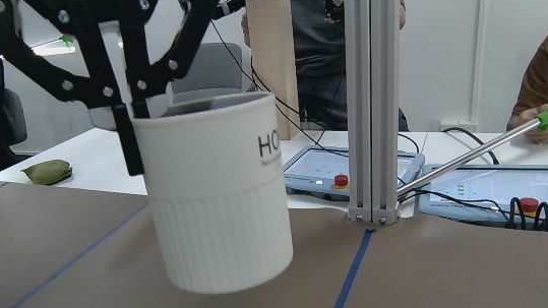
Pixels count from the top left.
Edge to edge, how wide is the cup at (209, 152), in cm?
7.5
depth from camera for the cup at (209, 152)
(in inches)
9.3
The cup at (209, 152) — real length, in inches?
4.6
